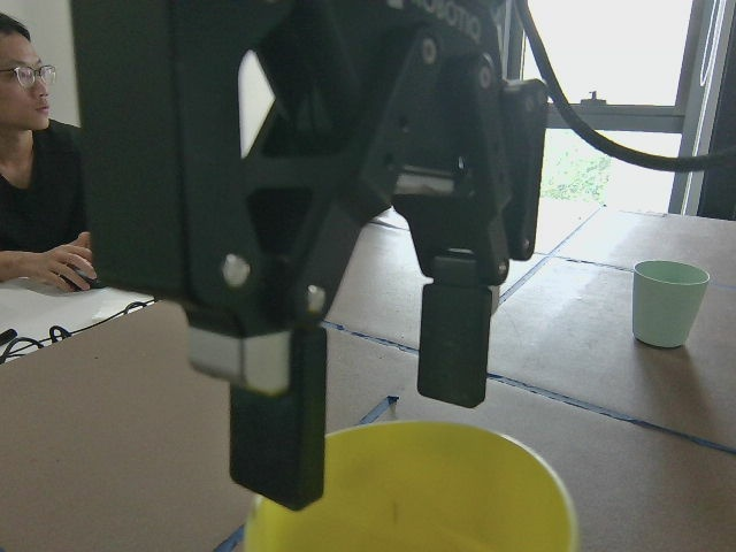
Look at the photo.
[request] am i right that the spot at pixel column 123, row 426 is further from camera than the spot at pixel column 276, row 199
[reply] yes
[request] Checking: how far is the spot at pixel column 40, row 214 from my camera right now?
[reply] 1308 mm
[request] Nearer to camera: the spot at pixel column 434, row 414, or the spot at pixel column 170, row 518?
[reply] the spot at pixel column 170, row 518
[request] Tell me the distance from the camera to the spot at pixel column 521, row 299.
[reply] 740 mm
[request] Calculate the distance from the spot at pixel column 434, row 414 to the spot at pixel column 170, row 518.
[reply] 239 mm
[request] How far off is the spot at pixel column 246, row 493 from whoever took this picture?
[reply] 414 mm
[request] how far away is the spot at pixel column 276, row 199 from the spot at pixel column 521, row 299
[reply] 660 mm
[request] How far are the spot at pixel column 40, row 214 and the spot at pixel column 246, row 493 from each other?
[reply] 1186 mm
